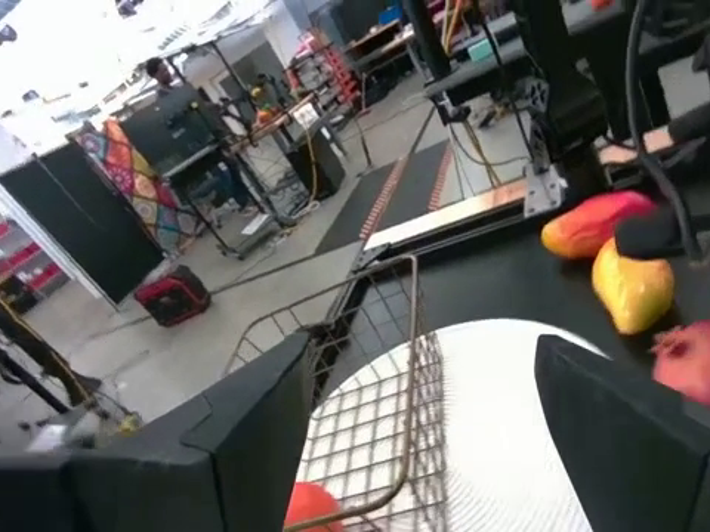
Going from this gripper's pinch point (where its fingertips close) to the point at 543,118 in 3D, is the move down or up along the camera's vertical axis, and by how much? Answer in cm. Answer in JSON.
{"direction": "up", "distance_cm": 19.7}

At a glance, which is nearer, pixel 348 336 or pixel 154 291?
pixel 348 336

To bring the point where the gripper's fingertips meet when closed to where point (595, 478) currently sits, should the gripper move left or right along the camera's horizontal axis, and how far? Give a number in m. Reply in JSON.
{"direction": "right", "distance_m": 0.025}

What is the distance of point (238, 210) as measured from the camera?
15.900 ft

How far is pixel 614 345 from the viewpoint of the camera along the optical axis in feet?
1.350

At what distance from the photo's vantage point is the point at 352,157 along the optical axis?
4994mm

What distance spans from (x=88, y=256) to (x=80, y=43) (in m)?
2.069

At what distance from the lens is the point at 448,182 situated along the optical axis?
10.564ft

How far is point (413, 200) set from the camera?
330.8cm

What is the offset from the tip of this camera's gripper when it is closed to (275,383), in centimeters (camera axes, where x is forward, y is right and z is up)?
(-2.9, -2.9, 0.1)

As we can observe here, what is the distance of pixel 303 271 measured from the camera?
3.287 metres

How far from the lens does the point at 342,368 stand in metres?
0.612

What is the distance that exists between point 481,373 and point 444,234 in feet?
1.063

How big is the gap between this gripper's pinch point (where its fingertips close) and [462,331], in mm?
446

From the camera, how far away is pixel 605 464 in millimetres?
76

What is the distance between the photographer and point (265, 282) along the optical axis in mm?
3485

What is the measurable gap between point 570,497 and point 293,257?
3350mm

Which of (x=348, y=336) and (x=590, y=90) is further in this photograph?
(x=348, y=336)

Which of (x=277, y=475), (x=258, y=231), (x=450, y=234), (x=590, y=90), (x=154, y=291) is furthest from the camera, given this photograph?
(x=258, y=231)

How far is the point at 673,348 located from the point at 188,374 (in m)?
2.945

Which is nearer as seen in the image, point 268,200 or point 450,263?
point 450,263

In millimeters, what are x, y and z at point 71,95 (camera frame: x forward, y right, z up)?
(4727, -2706, 1637)

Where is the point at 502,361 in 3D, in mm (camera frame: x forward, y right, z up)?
(468, 147, -95)

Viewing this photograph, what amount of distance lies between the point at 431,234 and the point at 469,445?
1.376ft

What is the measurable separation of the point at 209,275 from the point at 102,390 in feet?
4.425

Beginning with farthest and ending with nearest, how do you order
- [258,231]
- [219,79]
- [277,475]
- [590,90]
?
[219,79]
[258,231]
[590,90]
[277,475]

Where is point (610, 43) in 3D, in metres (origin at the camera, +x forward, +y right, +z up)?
(0.866, 0.478, 0.417)
